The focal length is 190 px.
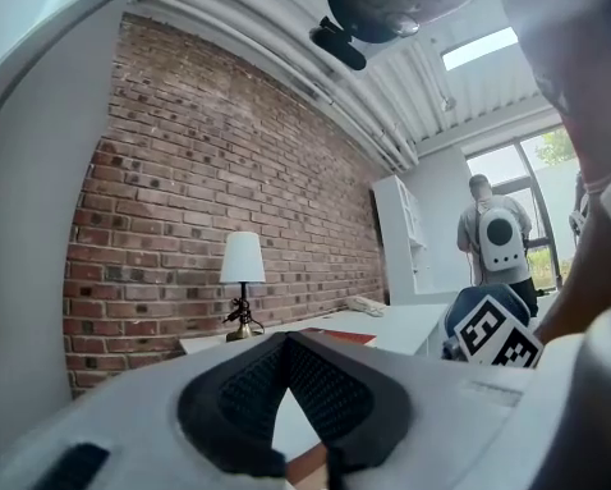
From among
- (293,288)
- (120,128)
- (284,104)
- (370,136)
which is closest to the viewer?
(120,128)

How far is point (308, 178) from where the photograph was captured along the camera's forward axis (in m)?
1.407

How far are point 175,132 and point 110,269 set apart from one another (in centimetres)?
65.8

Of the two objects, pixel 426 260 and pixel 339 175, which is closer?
pixel 339 175

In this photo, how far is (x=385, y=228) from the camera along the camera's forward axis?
2267 millimetres

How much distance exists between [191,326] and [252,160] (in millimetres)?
905

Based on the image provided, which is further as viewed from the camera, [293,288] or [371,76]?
[371,76]

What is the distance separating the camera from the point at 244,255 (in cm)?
62.9

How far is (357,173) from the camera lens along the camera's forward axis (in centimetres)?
220.6

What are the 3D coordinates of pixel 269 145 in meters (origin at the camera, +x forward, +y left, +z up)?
(1.149, 0.224, 0.651)

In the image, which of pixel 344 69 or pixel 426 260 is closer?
pixel 344 69

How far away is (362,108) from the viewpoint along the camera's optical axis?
216.2 cm

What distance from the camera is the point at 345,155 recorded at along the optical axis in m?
2.080

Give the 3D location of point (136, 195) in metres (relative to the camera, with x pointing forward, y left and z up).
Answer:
(0.538, 0.620, 0.186)

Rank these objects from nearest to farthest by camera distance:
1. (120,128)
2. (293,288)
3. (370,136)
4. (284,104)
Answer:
1. (120,128)
2. (293,288)
3. (284,104)
4. (370,136)

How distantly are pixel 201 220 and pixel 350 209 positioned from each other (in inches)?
56.64

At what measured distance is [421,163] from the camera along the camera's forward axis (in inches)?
127.35

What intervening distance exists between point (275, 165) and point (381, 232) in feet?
5.645

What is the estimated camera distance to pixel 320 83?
5.483ft

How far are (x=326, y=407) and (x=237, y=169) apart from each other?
103.6cm

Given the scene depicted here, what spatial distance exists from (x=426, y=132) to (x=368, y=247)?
2.808m

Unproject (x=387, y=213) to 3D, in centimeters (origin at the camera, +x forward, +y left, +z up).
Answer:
(226.1, -99.7, 37.8)

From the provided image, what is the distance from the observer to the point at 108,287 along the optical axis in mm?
429
